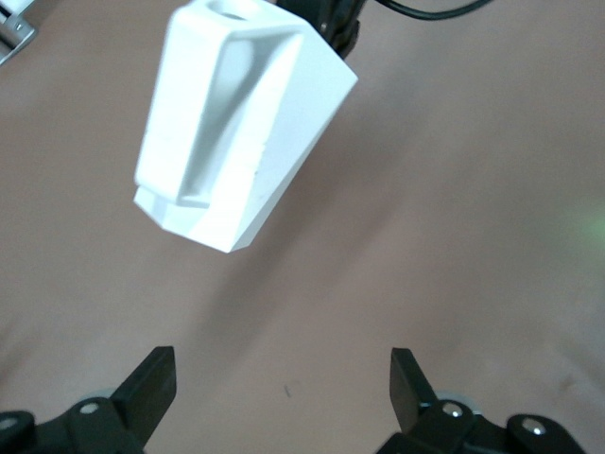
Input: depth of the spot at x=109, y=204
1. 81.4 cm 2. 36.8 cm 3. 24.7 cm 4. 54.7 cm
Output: 4
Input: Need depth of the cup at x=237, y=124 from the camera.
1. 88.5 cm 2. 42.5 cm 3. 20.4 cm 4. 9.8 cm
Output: 3
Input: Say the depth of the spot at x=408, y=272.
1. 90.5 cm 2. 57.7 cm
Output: 2
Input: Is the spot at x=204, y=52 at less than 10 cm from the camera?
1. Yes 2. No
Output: 2
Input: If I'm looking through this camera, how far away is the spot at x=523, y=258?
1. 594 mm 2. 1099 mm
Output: 1
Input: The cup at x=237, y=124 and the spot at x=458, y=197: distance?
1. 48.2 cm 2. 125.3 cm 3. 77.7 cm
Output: 1
